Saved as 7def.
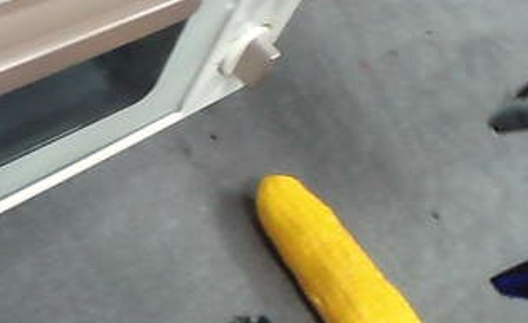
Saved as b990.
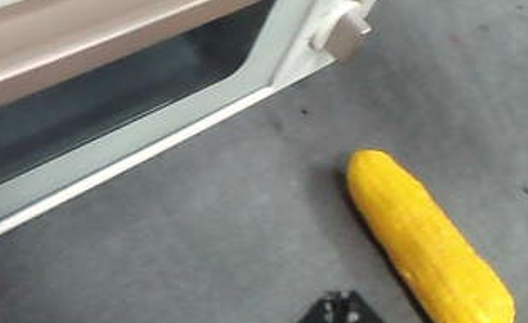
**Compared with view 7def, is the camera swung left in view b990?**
yes

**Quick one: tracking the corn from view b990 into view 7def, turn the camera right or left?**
left

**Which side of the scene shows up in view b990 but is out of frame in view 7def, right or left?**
left

